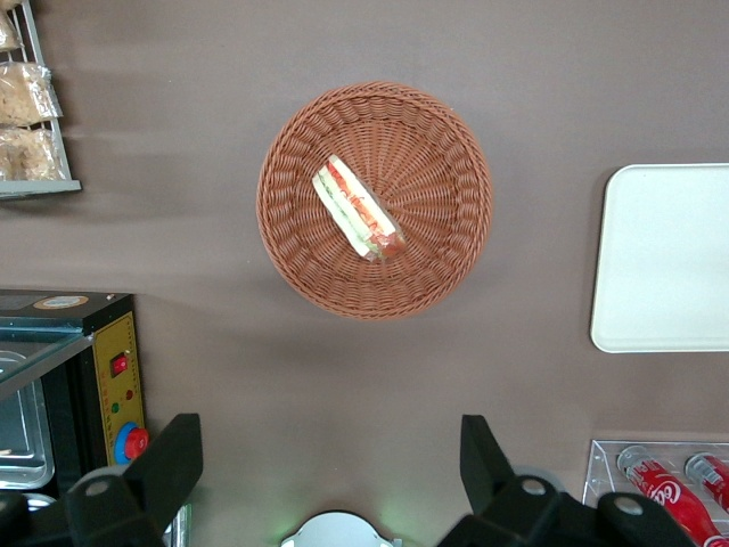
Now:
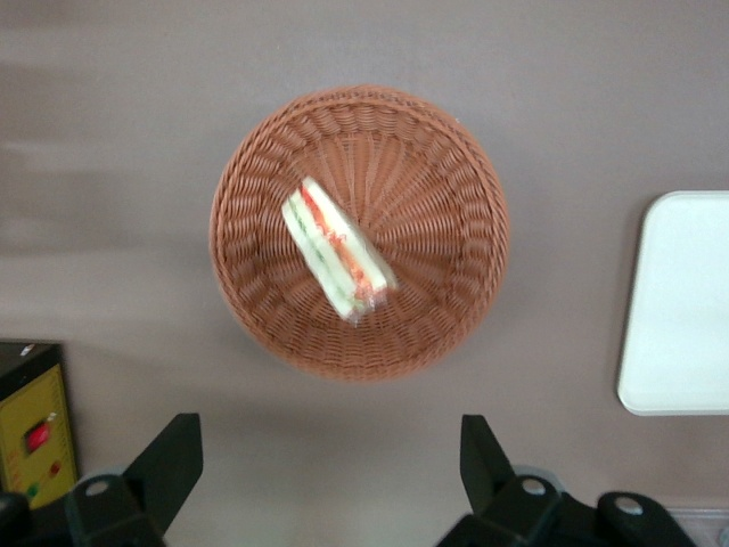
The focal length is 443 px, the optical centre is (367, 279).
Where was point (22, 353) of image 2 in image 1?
[107, 298]
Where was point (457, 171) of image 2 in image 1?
[451, 148]
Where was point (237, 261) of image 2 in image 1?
[277, 223]
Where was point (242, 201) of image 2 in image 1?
[281, 174]
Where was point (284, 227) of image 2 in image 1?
[314, 195]
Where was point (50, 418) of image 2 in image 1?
[126, 354]
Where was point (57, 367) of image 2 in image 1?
[130, 314]
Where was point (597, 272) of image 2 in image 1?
[570, 233]
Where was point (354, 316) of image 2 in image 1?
[371, 256]
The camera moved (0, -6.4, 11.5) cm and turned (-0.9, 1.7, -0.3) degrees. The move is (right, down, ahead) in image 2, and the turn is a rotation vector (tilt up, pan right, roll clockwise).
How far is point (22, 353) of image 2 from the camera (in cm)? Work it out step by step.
Same point in image 1: (107, 298)
Lens distortion: small
Without the rotation = (107, 298) rotated by (0.9, -1.7, 0.3) degrees = (89, 290)
Parallax in x = 89 - 22 = 67 px
Pixels from centre = 89 - 367 = -278 px
Depth = (focal length · move right - pixels from centre · move ahead) / parallax = (443 · 0 - (-278) · 11.5) / 67 = (0 - (-3197)) / 67 = 3197 / 67 = 47.7 cm
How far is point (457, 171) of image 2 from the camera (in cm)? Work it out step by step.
Same point in image 1: (451, 148)
Lens distortion: small
Without the rotation = (451, 148) rotated by (0.9, -1.7, 0.3) degrees = (439, 142)
Parallax in y = 142 - 171 = -29 px
Pixels from centre = 142 - 279 = -137 px
Depth = (focal length · move down - pixels from centre · move ahead) / parallax = (443 · (-6.4) - (-137) · 11.5) / (-29) = (-2835.2 - (-1575.5)) / (-29) = -1259.7 / (-29) = 43.4 cm
